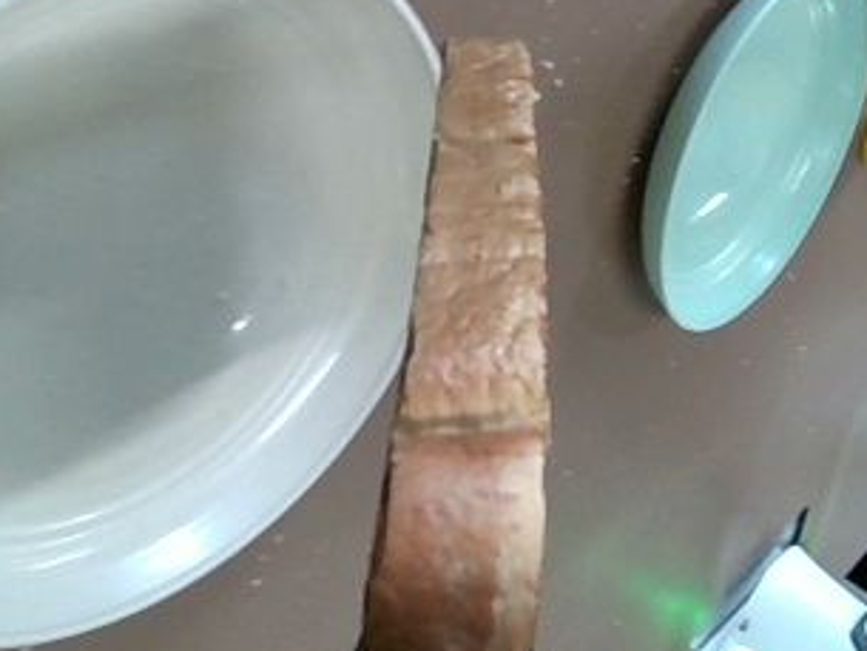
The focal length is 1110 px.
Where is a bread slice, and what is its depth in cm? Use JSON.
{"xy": [470, 450], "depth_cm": 12.4}
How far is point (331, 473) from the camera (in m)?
0.414
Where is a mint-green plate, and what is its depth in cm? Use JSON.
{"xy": [754, 152], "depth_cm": 59.8}
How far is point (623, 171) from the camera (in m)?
0.501
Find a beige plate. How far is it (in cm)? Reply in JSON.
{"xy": [58, 280], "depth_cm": 27.2}
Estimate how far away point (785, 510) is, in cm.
100.5
